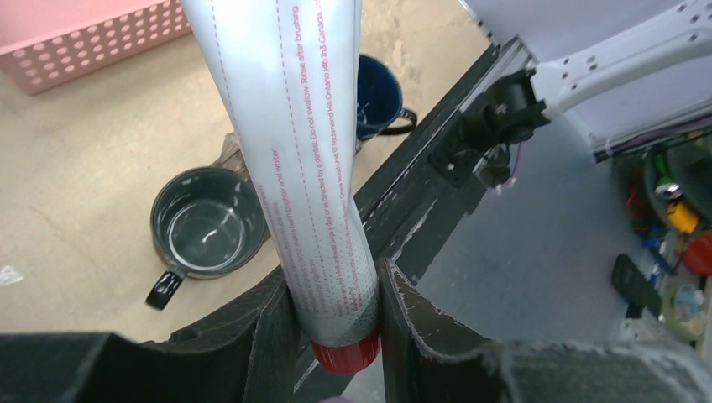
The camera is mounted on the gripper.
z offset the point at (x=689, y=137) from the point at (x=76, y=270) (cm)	32.5
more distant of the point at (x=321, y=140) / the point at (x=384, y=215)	point at (x=384, y=215)
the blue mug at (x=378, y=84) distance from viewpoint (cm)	43.6
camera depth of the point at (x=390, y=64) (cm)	57.4
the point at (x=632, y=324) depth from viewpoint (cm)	67.1
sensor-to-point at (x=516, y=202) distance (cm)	61.9
